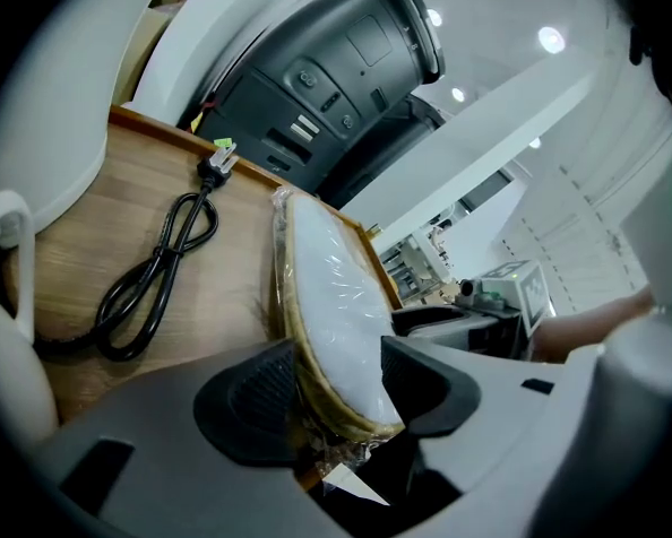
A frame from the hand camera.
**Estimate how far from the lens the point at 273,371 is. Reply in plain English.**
The z-distance from the camera to the point at 273,371 is 7.0 centimeters.

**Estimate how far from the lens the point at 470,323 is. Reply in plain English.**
The z-distance from the camera to the point at 470,323 is 12.5 centimeters.

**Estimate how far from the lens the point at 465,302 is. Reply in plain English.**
The z-distance from the camera to the point at 465,302 is 17.9 centimeters.

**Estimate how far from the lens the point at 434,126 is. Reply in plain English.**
The z-distance from the camera to the point at 434,126 is 69.4 centimeters.

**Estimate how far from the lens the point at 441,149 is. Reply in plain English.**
The z-distance from the camera to the point at 441,149 is 52.6 centimeters.

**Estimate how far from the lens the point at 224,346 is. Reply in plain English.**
The z-distance from the camera to the point at 224,346 is 9.2 centimeters.

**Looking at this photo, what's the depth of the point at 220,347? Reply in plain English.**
The estimated depth of the point at 220,347 from the camera is 8.9 centimeters.

